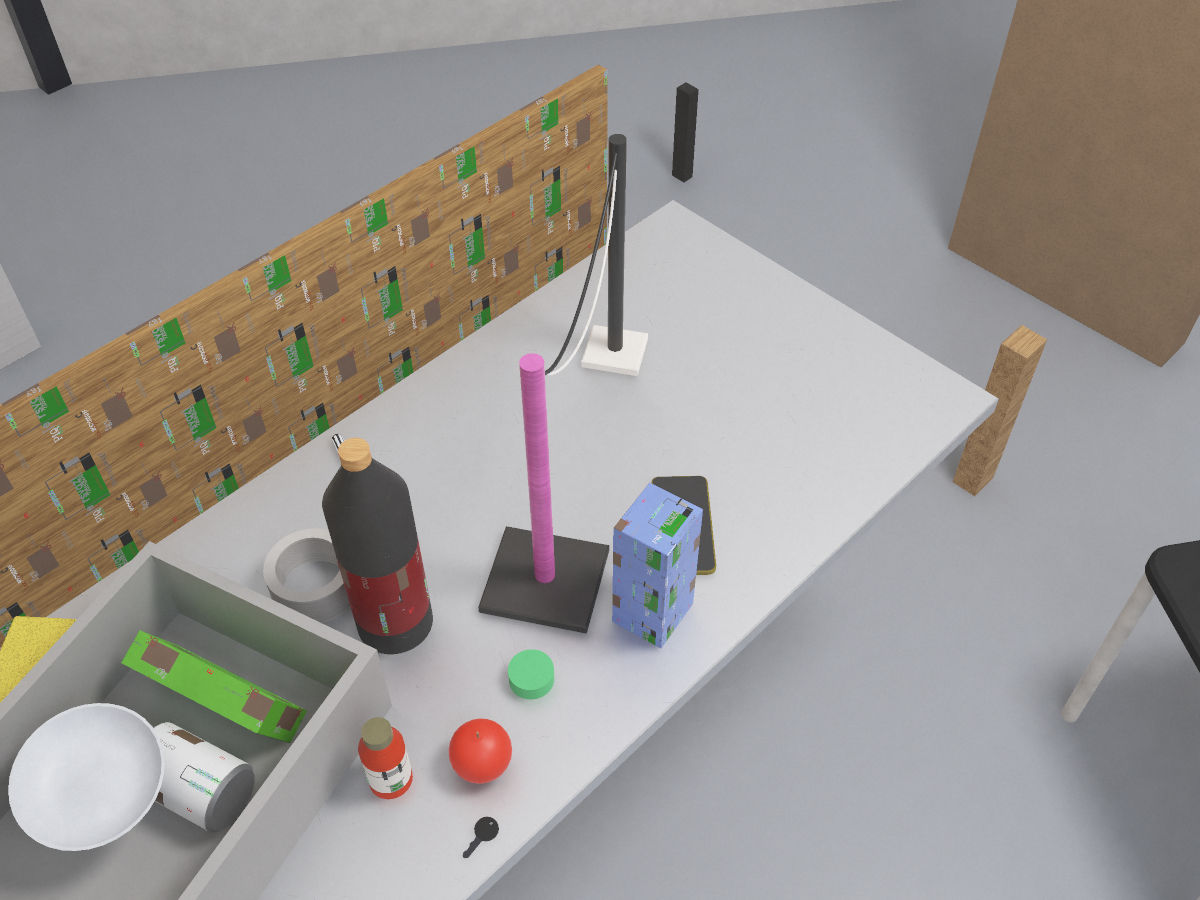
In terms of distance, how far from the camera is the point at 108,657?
1.342 metres

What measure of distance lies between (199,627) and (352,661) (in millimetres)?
246

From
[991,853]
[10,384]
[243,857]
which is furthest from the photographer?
[10,384]

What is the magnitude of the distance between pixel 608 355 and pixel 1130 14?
1.305 m

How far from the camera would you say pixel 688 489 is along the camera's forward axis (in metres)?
1.545

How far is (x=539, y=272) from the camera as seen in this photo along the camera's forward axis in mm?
2047

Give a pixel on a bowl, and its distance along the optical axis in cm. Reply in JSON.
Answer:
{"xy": [86, 777], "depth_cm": 122.9}

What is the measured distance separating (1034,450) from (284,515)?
160.5cm

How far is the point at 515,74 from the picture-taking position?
11.027 feet

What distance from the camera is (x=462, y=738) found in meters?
1.272

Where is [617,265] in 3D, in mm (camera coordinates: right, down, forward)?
(22, -235, 1570)

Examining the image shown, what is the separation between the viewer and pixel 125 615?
1343mm

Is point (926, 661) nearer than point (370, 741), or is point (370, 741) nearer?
point (370, 741)

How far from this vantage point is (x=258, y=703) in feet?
4.138

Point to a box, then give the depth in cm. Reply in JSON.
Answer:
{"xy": [214, 687], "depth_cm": 127.5}

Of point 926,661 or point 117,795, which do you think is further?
point 926,661

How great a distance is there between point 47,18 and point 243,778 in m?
2.635

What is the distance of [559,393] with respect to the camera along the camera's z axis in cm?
166.1

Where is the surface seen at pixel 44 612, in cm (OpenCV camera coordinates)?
(-74.5, 21.8, 165.2)
